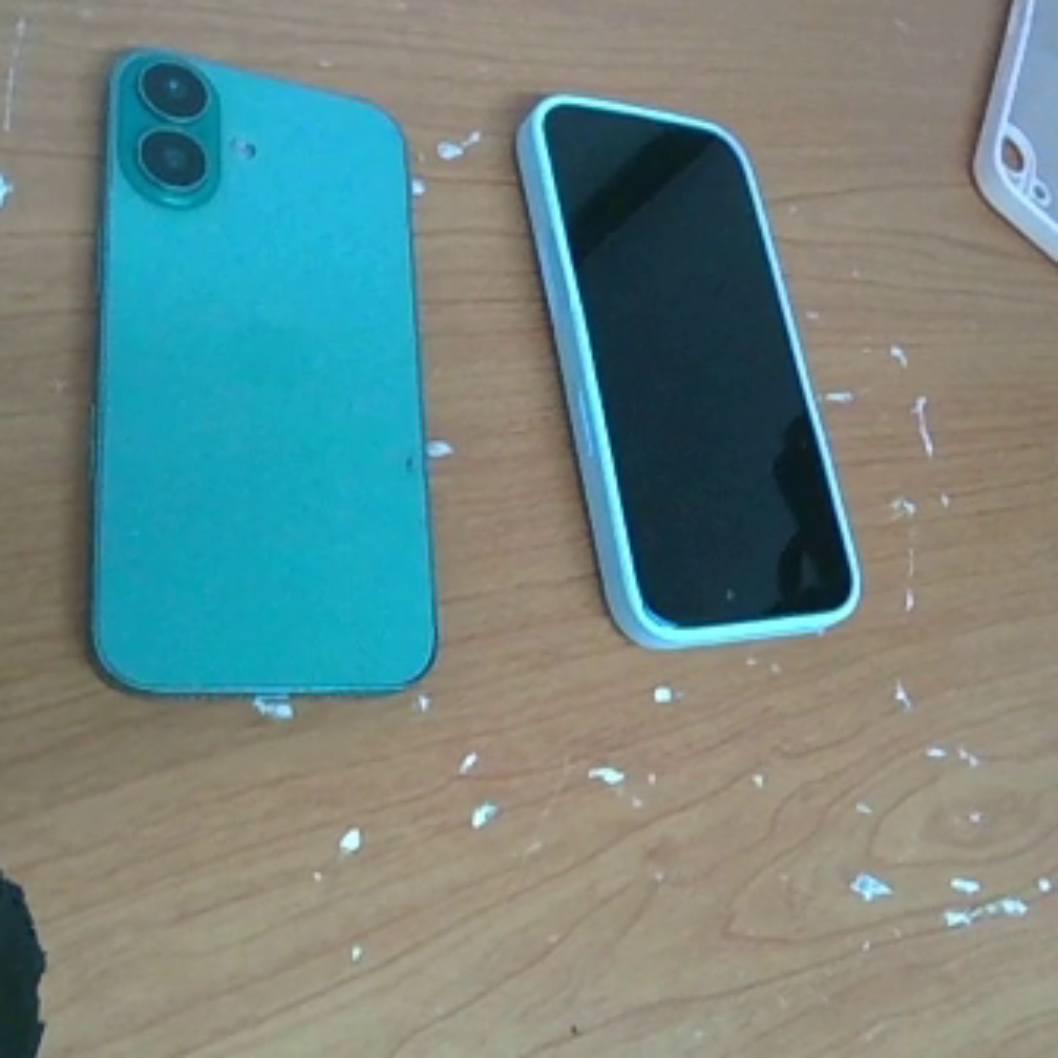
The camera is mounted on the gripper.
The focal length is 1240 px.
<question>Hey, how wide's the teal phone?
1. 0.154 m 2. 0.032 m 3. 0.070 m</question>
<answer>3</answer>
<question>What's the as-the-crow-flies distance from the white phone case located at (x=637, y=618) to the teal phone located at (x=266, y=555)?
1. 0.088 m 2. 0.184 m 3. 0.385 m 4. 0.042 m</question>
<answer>1</answer>
<question>What's farther from the viewpoint: the teal phone or the white phone case located at (x=637, y=618)?
1. the white phone case 2. the teal phone</question>
<answer>1</answer>
